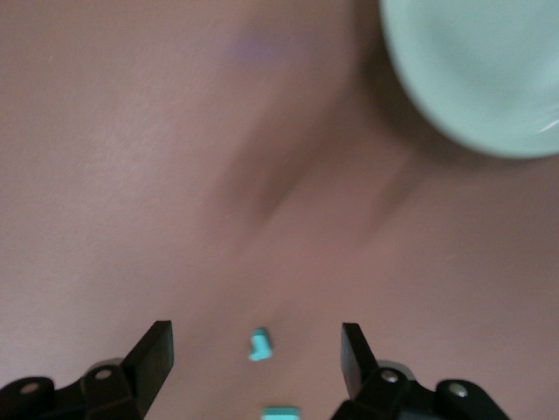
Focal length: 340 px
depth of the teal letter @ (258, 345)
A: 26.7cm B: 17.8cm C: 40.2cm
A: 26.7cm
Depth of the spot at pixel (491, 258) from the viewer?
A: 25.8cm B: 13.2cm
A: 25.8cm
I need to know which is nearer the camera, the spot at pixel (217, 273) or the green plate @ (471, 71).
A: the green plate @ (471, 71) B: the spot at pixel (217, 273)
A: the green plate @ (471, 71)
